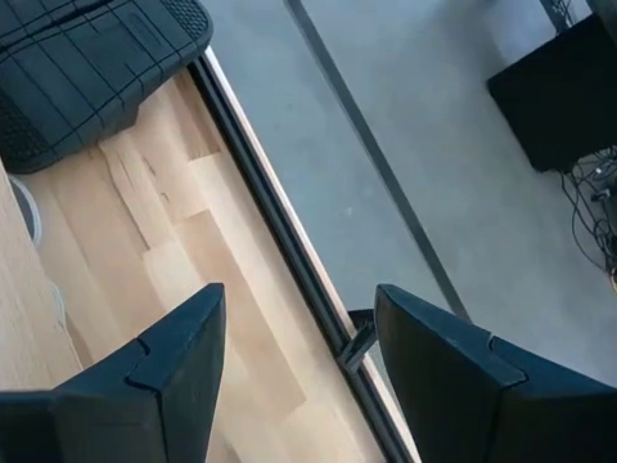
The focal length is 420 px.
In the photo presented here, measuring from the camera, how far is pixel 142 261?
38.1cm

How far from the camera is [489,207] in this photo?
213.0 centimetres

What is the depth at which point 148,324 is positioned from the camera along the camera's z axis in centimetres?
37.0

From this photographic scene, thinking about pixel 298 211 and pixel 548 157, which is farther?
pixel 548 157

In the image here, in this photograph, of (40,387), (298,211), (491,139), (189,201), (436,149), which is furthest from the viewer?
(491,139)

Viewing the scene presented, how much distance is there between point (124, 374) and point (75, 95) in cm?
34.4

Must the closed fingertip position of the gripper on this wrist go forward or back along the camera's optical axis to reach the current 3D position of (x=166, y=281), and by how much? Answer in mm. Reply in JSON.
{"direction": "forward", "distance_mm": 279}

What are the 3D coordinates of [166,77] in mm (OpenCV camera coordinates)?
(-133, -144, 378)

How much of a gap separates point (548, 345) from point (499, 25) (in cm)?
192.5

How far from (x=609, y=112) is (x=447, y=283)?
1159mm

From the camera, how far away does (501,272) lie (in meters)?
2.053

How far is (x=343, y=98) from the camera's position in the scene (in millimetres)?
1806

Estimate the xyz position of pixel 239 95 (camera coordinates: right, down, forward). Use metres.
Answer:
(-0.257, -0.503, 1.524)

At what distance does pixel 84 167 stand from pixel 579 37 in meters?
2.350

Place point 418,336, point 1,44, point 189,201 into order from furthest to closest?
point 189,201 > point 1,44 > point 418,336

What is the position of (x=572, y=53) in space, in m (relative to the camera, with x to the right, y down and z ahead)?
(1.241, -0.842, 2.060)

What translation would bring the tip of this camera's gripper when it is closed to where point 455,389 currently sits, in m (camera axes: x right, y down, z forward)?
(0.024, 0.009, -0.038)

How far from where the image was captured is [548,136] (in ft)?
7.554

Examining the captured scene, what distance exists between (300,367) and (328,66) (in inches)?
63.74

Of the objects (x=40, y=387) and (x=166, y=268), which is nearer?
(x=40, y=387)

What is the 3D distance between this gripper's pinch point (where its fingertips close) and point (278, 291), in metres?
0.344

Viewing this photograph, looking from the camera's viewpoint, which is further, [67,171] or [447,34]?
[447,34]

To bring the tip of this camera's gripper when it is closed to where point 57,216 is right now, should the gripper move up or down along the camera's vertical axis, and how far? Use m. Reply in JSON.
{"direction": "up", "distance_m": 0.031}

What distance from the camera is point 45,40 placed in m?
0.330

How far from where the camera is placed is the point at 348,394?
0.462m

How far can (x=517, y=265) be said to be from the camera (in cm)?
212.4

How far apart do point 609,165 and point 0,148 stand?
10.489ft
